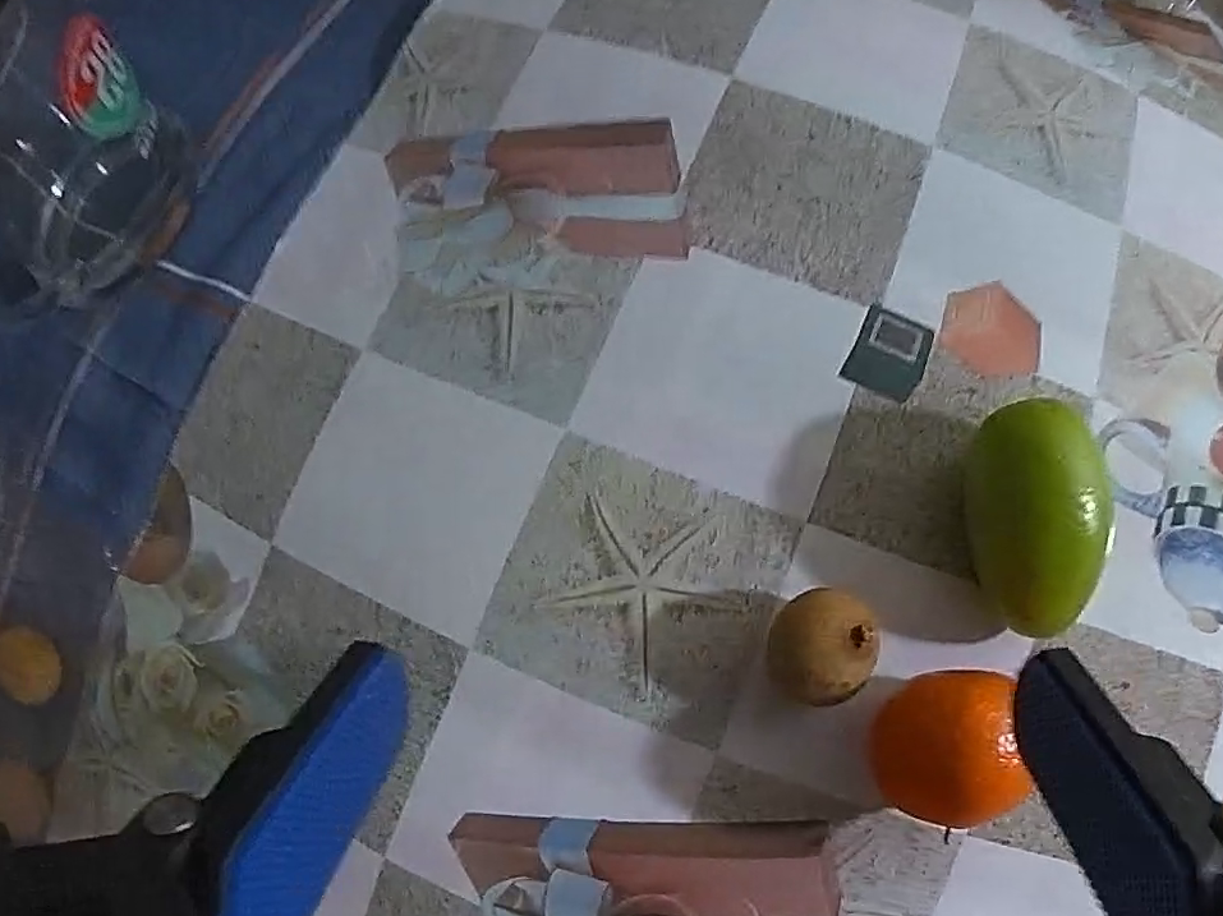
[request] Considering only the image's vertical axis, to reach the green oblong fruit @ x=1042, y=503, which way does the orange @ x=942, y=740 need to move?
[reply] up
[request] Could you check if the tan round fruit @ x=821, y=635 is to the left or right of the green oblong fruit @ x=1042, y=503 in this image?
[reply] left
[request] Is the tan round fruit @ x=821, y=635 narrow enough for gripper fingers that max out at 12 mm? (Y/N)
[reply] N
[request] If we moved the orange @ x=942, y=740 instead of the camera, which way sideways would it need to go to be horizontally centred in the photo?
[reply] left
